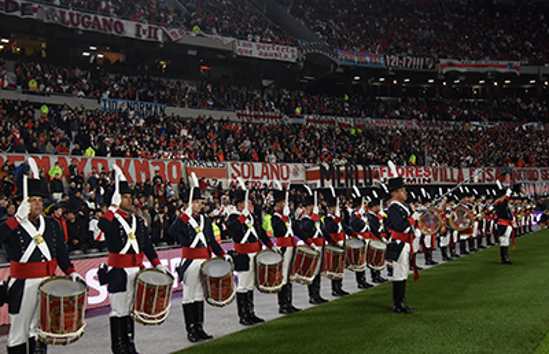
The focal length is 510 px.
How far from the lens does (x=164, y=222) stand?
1618cm

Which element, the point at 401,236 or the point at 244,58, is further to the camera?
the point at 244,58

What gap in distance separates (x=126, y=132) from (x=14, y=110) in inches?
198

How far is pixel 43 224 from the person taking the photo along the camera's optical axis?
5.82 m

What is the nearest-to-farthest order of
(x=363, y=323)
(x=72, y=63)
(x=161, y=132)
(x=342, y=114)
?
(x=363, y=323) → (x=161, y=132) → (x=72, y=63) → (x=342, y=114)

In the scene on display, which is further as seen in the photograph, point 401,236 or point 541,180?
point 541,180

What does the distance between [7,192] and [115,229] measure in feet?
37.5

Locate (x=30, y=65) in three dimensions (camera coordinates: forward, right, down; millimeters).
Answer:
(28842, -13774, -6320)

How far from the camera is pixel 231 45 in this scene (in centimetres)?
3519

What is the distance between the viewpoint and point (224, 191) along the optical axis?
2201cm

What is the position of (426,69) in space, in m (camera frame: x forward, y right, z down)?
(45.46, 13.48, -9.57)

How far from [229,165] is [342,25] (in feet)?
87.1

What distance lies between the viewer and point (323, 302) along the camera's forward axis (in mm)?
10334

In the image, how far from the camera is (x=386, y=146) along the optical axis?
37.6 metres

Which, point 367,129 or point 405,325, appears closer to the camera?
point 405,325

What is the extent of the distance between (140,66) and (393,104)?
22.6 meters

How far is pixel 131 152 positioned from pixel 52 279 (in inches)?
700

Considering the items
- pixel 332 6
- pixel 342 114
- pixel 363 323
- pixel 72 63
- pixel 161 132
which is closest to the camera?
pixel 363 323

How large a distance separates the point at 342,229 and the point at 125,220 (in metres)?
6.50

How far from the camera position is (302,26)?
42.7 meters

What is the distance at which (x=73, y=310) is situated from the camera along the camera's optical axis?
18.2 ft

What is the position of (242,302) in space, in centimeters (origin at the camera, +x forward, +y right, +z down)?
(872, -55, 215)

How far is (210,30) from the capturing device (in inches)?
1386
